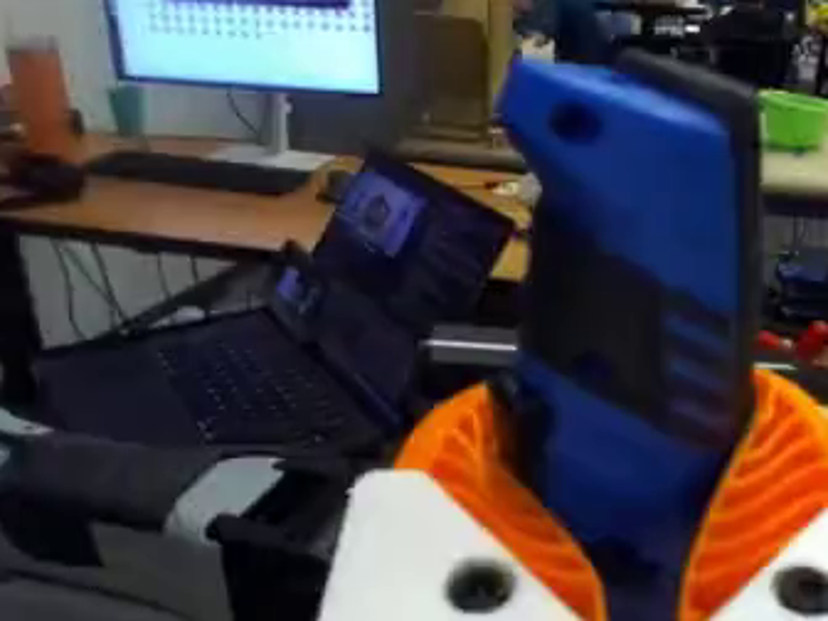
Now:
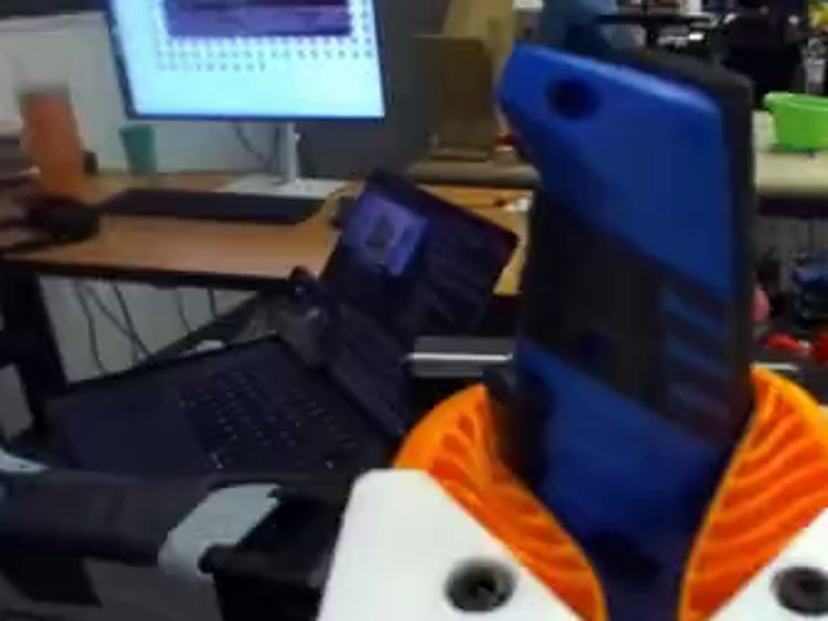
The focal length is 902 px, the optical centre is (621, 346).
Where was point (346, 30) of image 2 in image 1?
[344, 4]
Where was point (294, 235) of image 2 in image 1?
[284, 207]
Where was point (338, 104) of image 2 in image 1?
[333, 77]
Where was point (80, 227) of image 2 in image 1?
[64, 188]
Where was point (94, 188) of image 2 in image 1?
[80, 148]
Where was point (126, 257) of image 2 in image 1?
[113, 220]
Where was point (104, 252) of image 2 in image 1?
[90, 214]
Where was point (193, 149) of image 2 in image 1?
[182, 113]
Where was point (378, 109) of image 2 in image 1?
[372, 84]
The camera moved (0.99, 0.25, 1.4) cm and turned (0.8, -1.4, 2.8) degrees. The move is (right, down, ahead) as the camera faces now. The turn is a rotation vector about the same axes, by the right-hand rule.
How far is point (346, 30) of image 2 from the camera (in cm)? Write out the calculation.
In image 1: (344, 4)
Lens distortion: small
With the camera's turn undone = (344, 4) rotated by (-0.8, 1.4, -2.8) degrees = (353, 34)
Disparity in x = 353 − 346 = 7 px, too small to triangulate
Estimated depth ≈ 167.8 cm
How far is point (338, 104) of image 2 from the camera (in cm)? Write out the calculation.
In image 1: (333, 77)
Lens distortion: small
With the camera's turn undone = (333, 77) rotated by (-0.8, 1.4, -2.8) degrees = (346, 106)
Disparity in x = 346 − 338 = 8 px, too small to triangulate
Estimated depth ≈ 174.4 cm
